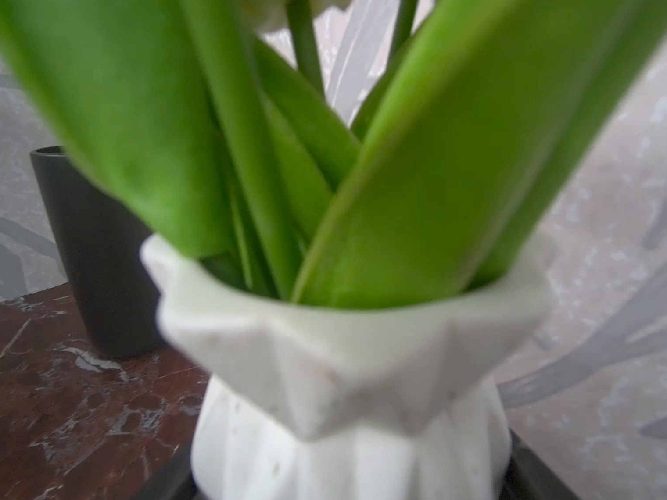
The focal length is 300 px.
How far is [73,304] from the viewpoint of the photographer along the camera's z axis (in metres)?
0.457

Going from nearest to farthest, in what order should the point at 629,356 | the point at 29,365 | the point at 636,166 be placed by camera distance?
1. the point at 636,166
2. the point at 629,356
3. the point at 29,365

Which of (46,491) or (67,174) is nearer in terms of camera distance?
(46,491)

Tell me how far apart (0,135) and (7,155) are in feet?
0.090

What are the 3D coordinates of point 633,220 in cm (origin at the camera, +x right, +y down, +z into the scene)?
(17.0, -1.5, 15.8)

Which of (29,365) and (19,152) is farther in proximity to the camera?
(19,152)

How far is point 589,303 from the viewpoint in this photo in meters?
0.182

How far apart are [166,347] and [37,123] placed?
414mm

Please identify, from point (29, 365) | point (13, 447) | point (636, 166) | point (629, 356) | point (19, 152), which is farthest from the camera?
point (19, 152)

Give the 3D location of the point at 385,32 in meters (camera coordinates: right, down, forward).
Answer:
(0.042, -0.162, 0.237)

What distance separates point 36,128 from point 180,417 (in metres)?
0.504

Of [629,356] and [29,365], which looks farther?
[29,365]

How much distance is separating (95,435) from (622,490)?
0.425 m

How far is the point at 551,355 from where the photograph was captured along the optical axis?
206 mm

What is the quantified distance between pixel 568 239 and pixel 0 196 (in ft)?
2.421

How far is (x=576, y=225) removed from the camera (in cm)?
17.8

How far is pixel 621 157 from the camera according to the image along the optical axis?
15.6 cm

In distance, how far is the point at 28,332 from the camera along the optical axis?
1.321 ft

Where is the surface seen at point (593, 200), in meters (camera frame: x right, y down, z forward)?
(0.155, -0.027, 0.169)

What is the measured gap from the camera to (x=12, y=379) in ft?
1.097

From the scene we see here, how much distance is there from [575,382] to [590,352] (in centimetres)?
2.6

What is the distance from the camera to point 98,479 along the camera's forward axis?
24.5 centimetres

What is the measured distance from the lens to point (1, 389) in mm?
324
